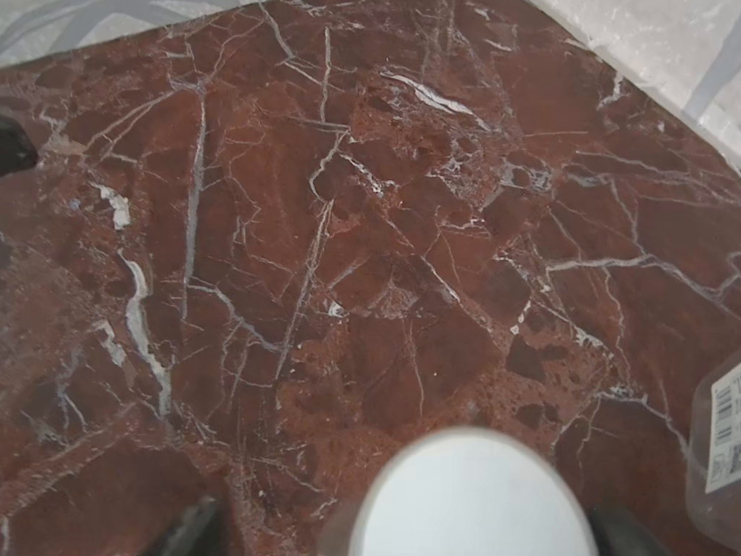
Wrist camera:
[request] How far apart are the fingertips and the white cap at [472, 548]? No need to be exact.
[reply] 1 inch, roughly.
